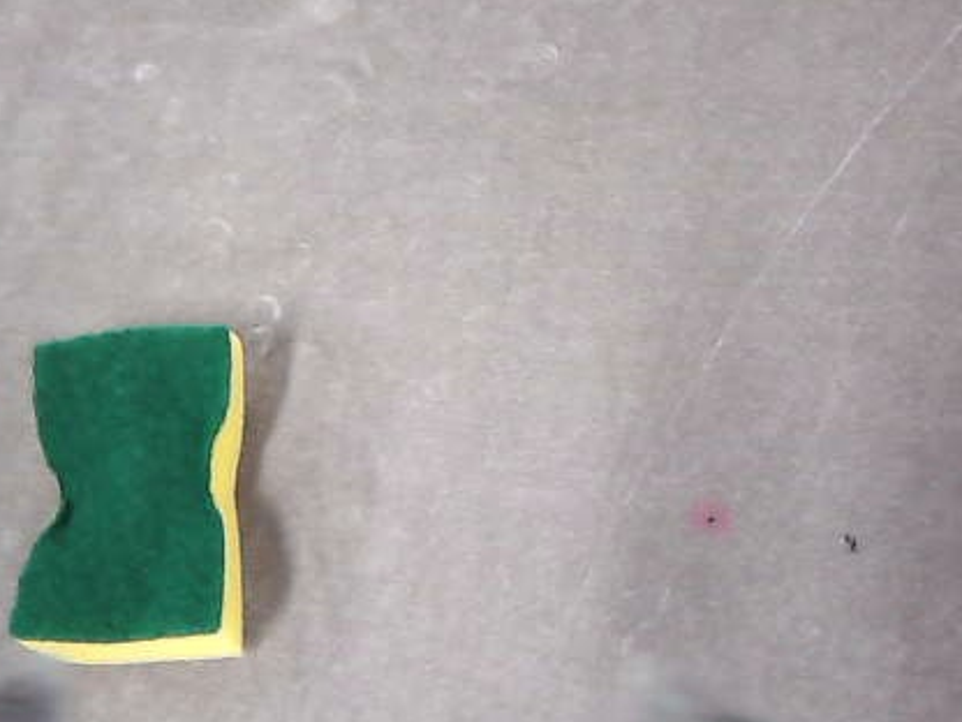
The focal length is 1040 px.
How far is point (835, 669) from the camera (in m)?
0.284
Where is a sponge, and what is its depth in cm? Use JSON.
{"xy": [135, 494], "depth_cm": 31.0}
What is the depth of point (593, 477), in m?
0.316
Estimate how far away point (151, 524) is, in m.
0.307
